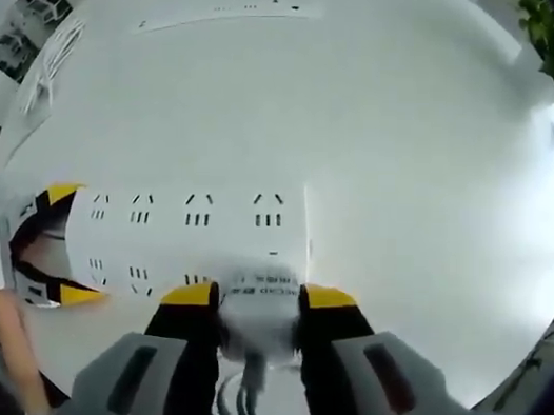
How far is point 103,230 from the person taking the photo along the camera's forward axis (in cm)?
13.3

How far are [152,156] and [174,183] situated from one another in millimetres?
37

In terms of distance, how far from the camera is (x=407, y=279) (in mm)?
165

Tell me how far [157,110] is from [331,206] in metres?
0.185

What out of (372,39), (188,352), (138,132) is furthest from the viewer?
(372,39)

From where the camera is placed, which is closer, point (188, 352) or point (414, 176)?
point (188, 352)

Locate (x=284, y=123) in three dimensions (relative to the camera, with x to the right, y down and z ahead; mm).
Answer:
(7, -71, 180)

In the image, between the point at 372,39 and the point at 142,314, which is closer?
the point at 142,314

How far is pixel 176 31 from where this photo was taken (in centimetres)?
19.7

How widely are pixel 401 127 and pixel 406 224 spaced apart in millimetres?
93

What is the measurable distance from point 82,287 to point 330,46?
0.350 m

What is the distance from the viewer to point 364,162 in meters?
0.177

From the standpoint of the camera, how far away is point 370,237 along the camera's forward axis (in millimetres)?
169

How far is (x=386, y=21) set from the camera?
0.209 metres

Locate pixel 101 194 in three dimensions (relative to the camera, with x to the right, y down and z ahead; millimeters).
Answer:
(-141, -8, 138)

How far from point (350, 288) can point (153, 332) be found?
0.478ft

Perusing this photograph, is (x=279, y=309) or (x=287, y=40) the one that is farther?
(x=287, y=40)

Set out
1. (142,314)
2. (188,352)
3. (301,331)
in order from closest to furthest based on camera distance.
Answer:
(188,352), (301,331), (142,314)

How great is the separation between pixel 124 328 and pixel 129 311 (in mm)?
22

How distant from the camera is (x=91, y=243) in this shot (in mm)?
131

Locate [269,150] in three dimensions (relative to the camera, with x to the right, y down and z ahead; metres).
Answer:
(-0.006, -0.047, 0.176)

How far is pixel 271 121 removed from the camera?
180 mm

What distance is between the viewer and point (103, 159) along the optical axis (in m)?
0.172
